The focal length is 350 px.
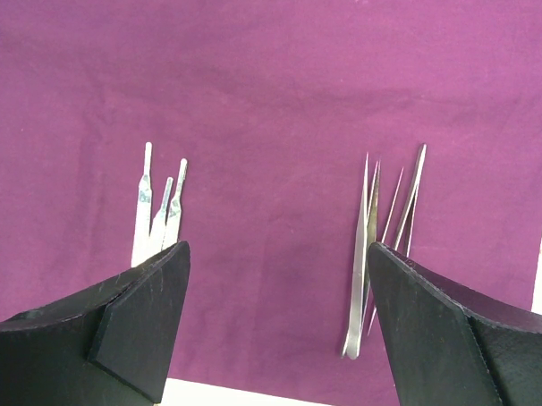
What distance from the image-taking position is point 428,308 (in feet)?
0.285

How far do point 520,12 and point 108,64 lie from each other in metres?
0.277

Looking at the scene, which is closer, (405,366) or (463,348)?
(463,348)

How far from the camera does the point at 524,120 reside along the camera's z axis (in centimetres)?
22.3

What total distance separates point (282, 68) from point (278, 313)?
166 millimetres

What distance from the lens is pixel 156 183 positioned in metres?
0.246

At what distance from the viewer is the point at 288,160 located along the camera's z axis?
0.778 feet

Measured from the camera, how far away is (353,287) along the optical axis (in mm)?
231

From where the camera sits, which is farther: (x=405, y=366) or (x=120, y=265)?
(x=120, y=265)

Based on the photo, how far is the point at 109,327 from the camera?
0.080 m

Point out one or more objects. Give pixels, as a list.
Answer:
- tweezers [362, 257]

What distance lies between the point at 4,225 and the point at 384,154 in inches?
10.79

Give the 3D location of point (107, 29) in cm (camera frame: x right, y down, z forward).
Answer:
(-11.4, -12.0, 24.8)

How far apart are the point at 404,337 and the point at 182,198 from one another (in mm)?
179

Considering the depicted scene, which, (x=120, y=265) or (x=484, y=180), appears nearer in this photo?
(x=484, y=180)

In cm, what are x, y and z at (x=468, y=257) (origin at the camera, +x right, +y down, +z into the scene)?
(13.0, 3.6, 22.6)

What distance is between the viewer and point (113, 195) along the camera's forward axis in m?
0.249

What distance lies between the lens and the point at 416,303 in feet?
0.312
